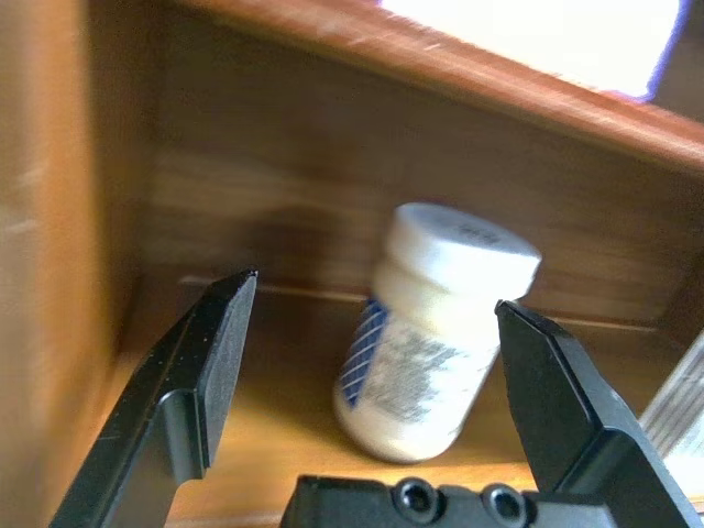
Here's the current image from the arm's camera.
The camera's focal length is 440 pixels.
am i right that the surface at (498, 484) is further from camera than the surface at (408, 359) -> no
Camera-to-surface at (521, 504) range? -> around 6.2 cm
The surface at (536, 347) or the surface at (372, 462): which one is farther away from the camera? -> the surface at (372, 462)
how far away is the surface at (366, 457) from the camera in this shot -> around 17.7 cm
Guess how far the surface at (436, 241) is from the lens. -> around 14.3 cm
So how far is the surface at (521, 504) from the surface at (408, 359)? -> around 9.7 cm
